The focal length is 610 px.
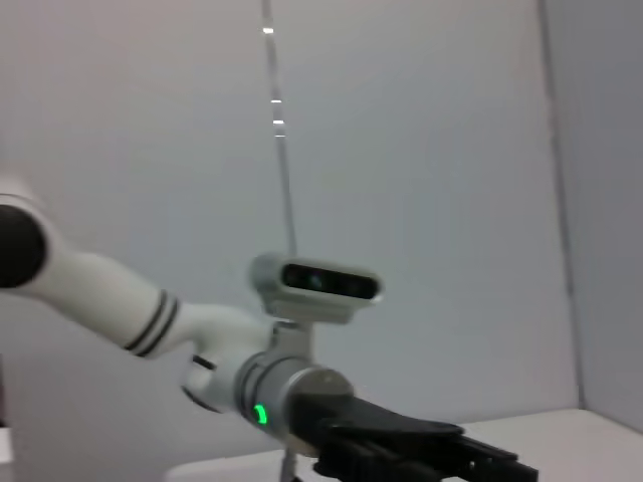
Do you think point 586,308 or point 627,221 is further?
point 586,308

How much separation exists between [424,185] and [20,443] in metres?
0.640

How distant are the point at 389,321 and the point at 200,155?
1.157 ft

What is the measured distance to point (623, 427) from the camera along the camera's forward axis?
0.806 m

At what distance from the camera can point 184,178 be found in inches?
32.62

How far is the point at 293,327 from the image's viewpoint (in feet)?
1.604

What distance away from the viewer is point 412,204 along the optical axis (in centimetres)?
86.8

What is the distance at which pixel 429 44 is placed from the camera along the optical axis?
0.867 metres

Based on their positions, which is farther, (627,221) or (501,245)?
(501,245)

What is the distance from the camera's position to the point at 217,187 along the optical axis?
0.835 meters

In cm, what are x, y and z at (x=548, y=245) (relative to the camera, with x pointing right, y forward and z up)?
(32.1, 89.3, -0.5)

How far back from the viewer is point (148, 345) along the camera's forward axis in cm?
48.3

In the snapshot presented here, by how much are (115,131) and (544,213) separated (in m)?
0.612

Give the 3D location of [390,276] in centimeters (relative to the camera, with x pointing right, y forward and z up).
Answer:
(8.9, 86.8, -4.9)

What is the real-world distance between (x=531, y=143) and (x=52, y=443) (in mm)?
774

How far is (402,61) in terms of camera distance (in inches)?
33.96

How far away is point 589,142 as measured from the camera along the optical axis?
0.809m

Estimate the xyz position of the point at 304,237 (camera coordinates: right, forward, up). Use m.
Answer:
(-0.033, 0.852, 0.007)

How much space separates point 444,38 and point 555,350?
0.479 m

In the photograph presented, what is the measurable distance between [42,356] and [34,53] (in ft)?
1.293
